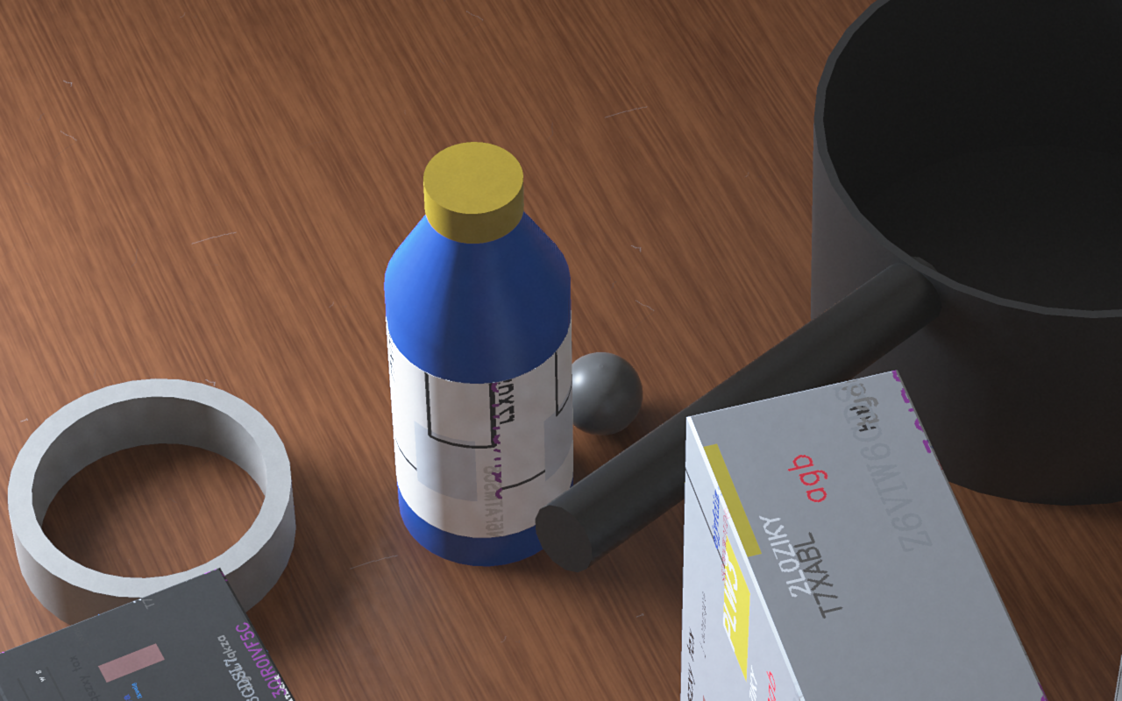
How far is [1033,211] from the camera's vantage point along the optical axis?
1.347 meters

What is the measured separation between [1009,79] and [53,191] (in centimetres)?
33.9

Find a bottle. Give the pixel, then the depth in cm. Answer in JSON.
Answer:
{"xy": [479, 363], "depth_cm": 117.6}

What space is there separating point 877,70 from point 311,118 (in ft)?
0.700

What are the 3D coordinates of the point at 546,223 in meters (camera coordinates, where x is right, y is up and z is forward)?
(-0.005, 0.045, 1.352)

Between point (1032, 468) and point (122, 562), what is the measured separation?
0.975ft

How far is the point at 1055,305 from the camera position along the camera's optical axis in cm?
131.8

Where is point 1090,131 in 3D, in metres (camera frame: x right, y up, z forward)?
(0.187, 0.077, 1.361)

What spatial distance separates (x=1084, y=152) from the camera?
1366mm

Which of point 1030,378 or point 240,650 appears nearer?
point 240,650

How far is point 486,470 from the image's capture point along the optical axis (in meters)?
1.214

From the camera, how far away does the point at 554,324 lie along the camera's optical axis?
118.1 cm

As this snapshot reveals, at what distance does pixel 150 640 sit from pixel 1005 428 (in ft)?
1.153

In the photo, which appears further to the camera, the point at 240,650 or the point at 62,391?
the point at 62,391

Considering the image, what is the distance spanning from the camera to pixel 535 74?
1.401 metres

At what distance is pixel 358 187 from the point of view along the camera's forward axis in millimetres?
1364

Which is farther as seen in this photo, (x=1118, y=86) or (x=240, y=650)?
(x=1118, y=86)

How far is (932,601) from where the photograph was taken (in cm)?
96.5
